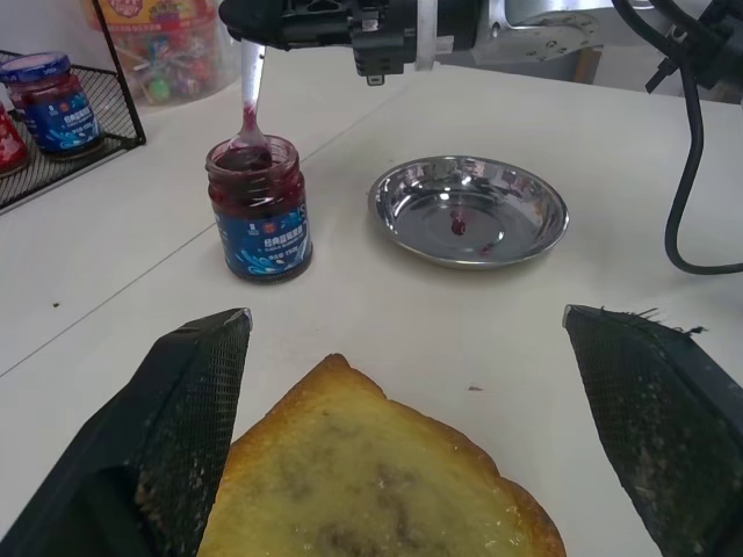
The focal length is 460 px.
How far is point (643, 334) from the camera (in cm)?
7.6
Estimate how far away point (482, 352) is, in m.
0.257
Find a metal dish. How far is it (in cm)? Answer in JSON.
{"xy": [462, 211], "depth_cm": 35.7}
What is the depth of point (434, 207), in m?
0.363
